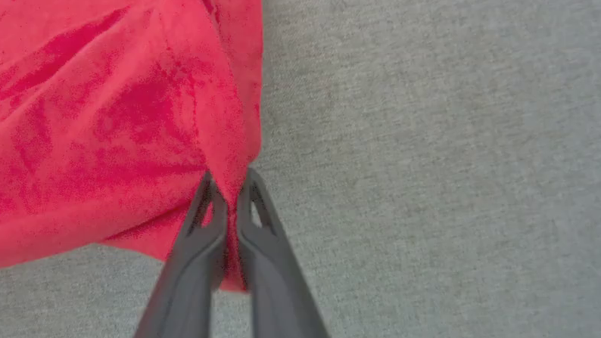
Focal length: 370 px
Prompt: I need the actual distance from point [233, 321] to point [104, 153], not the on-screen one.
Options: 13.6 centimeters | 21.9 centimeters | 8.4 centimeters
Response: 8.4 centimeters

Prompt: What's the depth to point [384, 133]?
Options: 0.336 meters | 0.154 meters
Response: 0.154 meters

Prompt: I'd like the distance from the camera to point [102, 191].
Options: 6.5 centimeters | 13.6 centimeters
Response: 13.6 centimeters

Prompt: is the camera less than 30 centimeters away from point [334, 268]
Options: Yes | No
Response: Yes

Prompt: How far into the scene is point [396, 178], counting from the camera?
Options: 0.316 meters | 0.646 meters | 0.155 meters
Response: 0.155 meters

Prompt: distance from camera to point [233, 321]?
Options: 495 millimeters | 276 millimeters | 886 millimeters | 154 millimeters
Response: 154 millimeters

